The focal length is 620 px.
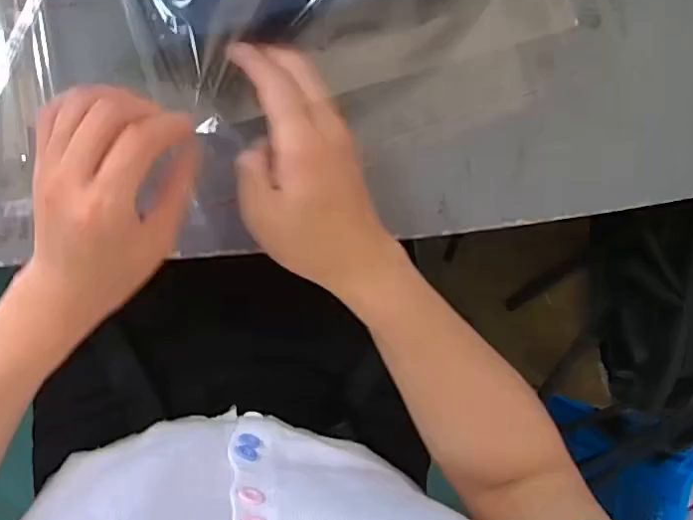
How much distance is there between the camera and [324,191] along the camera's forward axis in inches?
12.24

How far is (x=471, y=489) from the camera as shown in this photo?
39.6 cm

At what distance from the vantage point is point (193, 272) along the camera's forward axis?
412mm

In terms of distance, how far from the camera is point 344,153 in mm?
326

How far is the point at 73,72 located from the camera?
34.6 cm

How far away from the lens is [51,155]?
0.264 meters

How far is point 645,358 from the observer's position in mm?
634

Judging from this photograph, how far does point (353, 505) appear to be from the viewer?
0.279 meters

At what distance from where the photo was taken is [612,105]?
481mm
